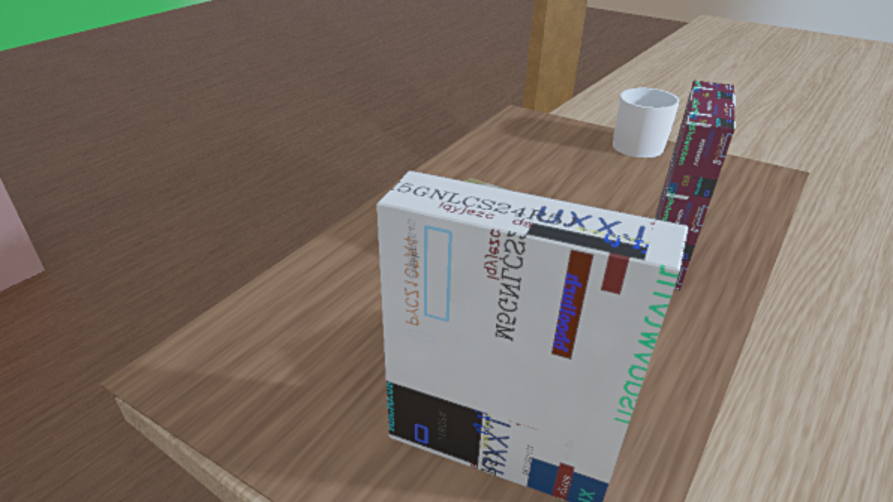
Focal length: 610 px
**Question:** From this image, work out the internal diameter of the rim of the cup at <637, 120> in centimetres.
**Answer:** 5.4

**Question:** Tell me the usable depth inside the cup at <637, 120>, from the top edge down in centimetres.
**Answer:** 5.1

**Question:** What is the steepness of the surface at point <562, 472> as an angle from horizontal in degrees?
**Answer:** 90

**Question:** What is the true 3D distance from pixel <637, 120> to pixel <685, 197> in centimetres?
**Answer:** 23.5

